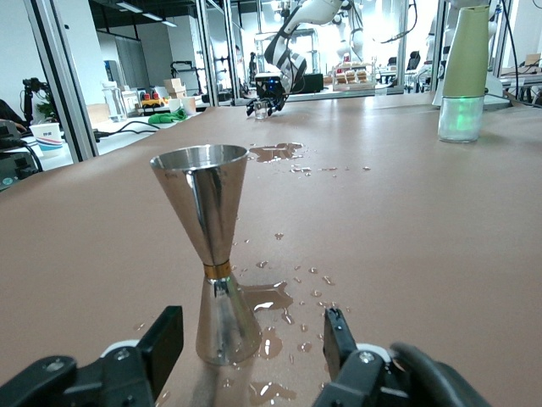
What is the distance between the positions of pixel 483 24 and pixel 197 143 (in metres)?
0.647

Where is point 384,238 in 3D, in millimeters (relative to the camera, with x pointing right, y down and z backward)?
(104, 30, -308)

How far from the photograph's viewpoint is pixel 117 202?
1.538 ft

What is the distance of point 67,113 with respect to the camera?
0.638 m

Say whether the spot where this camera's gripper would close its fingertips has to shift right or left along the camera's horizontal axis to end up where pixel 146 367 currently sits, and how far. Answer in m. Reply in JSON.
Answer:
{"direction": "left", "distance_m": 0.035}

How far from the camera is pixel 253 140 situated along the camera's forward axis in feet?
2.714

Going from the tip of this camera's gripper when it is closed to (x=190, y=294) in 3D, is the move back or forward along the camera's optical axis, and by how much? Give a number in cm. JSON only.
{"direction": "forward", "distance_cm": 8.8}

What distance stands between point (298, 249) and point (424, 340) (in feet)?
0.441

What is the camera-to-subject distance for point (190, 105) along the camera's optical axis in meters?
1.765

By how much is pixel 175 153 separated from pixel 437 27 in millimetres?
1833

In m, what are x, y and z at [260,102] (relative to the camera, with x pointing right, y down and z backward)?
(-0.051, -0.406, -1.270)

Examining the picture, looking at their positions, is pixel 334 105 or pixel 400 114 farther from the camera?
pixel 334 105

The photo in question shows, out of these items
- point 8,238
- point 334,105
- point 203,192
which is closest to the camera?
point 203,192

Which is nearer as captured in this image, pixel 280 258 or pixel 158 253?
pixel 280 258

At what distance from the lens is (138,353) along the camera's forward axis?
114mm

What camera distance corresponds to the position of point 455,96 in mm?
612

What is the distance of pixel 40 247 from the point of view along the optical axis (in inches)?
13.75

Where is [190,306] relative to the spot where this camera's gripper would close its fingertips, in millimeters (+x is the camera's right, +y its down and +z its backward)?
(-50, 10, -73)

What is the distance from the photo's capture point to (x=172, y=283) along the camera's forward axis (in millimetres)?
267

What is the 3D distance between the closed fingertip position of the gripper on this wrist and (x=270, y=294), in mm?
81

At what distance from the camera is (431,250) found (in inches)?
11.10

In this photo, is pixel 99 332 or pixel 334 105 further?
pixel 334 105

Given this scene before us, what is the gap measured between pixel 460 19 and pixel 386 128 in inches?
11.61

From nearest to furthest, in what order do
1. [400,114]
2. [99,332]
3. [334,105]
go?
[99,332], [400,114], [334,105]

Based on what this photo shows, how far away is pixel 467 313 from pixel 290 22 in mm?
1313

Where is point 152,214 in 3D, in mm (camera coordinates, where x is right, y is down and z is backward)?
(-153, 9, -412)

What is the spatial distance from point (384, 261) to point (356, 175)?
9.68 inches
